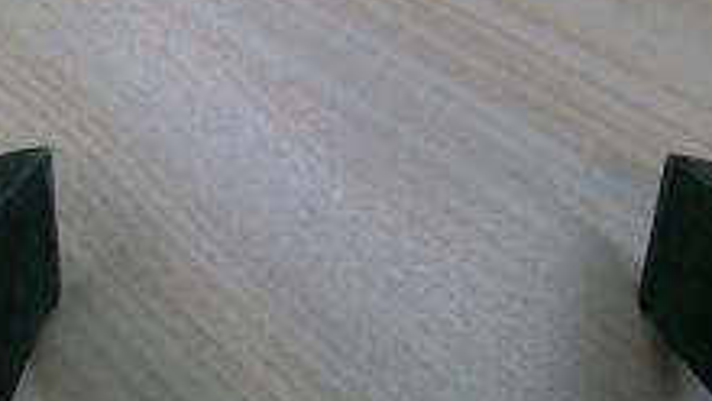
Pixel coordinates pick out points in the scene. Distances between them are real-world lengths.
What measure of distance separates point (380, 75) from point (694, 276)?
0.183ft

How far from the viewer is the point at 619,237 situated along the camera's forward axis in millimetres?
111

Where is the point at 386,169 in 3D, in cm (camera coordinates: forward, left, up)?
(11.2, -0.5, 0.5)

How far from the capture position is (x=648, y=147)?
118mm

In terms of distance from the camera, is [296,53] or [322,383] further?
[296,53]

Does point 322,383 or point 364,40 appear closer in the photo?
point 322,383

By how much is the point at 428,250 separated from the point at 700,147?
0.159ft

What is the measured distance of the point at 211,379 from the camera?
0.10 m

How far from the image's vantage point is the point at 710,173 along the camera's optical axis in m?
0.09

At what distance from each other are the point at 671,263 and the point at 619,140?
1.29 inches

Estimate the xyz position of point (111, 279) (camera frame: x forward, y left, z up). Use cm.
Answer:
(10.1, 3.6, -1.2)

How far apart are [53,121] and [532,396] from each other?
0.274ft

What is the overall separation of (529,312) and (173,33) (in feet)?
0.24

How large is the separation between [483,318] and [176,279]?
0.04m

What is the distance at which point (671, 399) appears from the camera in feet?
0.34

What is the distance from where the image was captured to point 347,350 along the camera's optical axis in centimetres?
10.1

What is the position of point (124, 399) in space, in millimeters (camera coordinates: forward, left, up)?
(95, 32, -27)

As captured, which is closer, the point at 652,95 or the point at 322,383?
the point at 322,383

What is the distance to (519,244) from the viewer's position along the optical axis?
10.9cm

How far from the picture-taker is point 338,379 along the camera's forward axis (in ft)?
0.33

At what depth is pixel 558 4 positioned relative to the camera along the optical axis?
5.03 inches
